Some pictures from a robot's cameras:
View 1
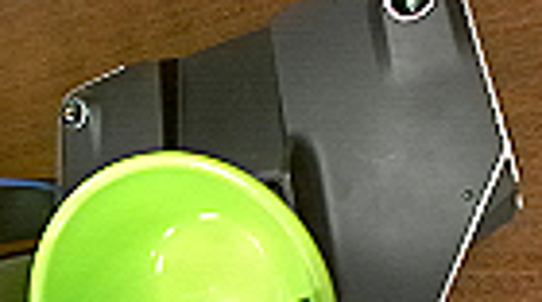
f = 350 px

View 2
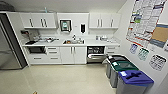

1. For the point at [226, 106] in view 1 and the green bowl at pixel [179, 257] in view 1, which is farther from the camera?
the point at [226, 106] in view 1
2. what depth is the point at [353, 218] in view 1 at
It's 38.7 cm away.
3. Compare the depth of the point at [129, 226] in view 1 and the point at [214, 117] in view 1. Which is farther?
It would be the point at [214, 117] in view 1.
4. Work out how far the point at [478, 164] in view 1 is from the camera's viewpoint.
Looks like 35.7 cm.
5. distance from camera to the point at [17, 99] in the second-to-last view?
99.7 cm.
